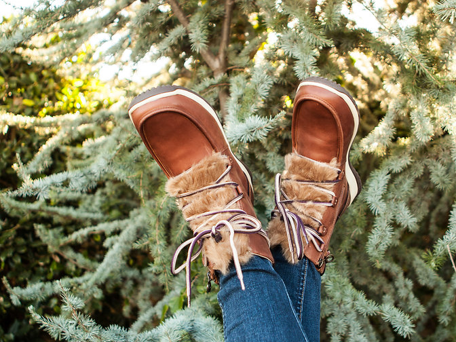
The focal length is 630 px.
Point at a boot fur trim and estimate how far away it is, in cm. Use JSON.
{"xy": [210, 209], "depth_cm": 62.9}
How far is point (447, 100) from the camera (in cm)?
62.8
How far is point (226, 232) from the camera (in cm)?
59.2
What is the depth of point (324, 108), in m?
0.648
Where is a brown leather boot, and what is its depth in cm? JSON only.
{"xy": [201, 180], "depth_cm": 64.3}
